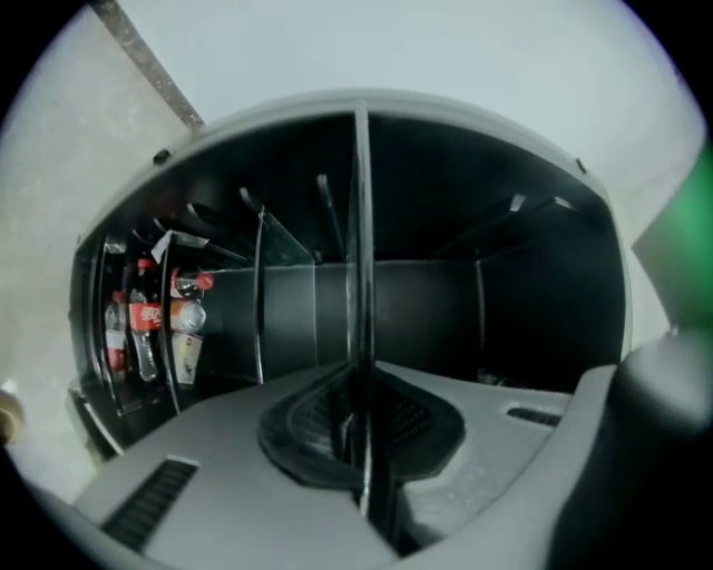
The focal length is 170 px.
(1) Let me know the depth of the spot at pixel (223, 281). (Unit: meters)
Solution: 0.365 meters
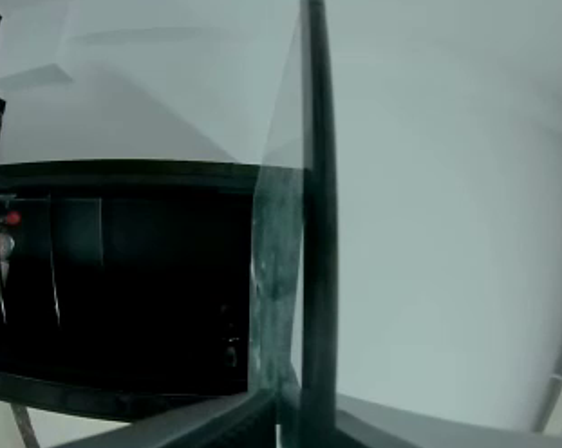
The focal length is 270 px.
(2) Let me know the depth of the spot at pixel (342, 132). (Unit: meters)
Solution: 0.805 meters
